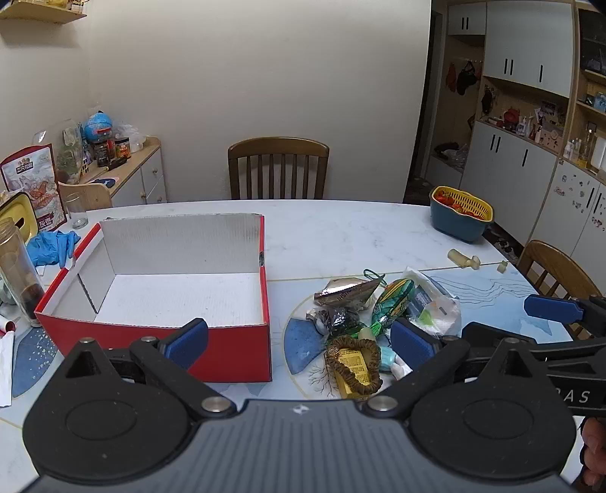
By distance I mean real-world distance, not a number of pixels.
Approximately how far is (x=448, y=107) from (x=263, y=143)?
99.79 inches

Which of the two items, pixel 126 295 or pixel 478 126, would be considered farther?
pixel 478 126

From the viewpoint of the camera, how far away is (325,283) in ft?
1.526

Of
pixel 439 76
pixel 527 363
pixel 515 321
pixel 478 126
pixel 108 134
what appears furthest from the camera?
pixel 439 76

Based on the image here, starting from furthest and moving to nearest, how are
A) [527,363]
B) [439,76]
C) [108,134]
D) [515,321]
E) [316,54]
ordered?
[439,76] > [316,54] > [108,134] > [515,321] > [527,363]

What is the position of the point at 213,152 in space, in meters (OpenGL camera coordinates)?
(-0.403, 0.465, -1.219)

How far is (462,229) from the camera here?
1.917 feet

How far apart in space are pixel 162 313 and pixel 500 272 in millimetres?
665

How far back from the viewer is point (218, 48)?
3.098ft

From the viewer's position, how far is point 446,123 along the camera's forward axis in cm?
265.1

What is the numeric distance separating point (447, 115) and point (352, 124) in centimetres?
213.6

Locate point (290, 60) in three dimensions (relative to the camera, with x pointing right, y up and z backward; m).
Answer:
(-0.042, 0.841, -1.033)

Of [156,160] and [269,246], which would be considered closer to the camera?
[269,246]

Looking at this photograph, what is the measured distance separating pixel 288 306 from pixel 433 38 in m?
3.404

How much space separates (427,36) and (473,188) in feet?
5.528

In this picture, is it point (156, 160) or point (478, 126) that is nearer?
point (156, 160)

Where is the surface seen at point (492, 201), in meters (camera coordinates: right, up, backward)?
(1.693, 0.451, -2.050)

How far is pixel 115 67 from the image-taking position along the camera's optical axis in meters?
0.860

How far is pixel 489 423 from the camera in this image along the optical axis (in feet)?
0.133

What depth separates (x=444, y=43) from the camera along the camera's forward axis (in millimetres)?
2135

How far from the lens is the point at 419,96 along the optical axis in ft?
3.964

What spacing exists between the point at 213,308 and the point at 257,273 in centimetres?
10.1

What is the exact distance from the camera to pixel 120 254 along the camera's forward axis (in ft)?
1.359
